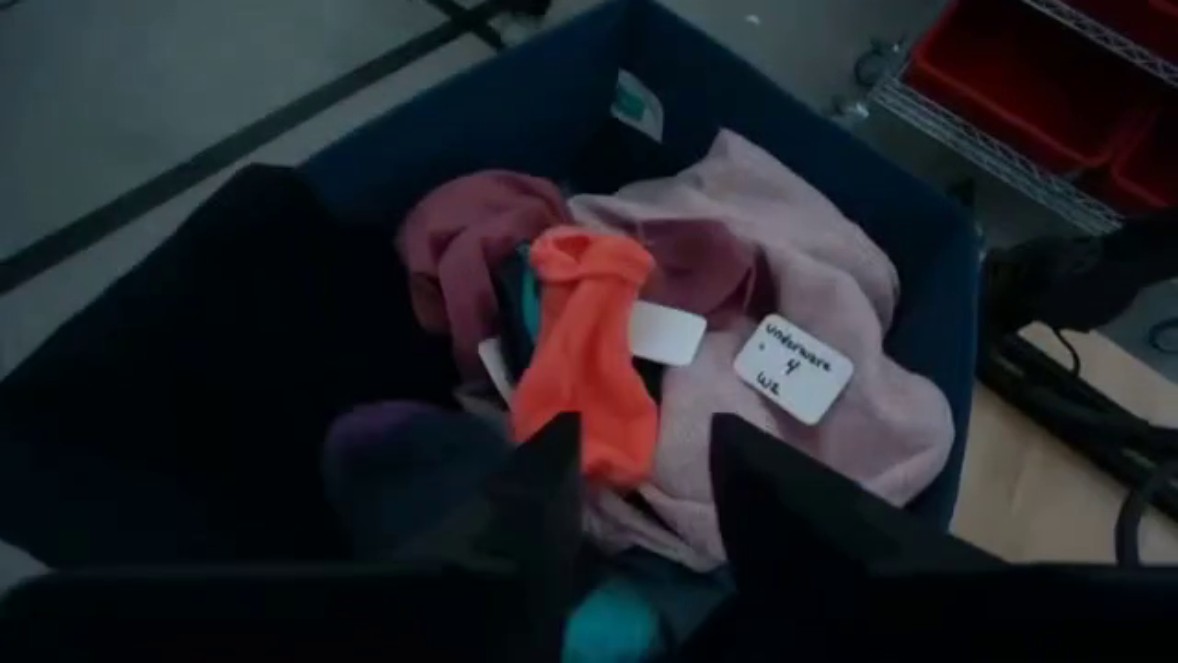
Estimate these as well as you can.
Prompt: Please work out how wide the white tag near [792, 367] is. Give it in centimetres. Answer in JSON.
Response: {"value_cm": 4.4}

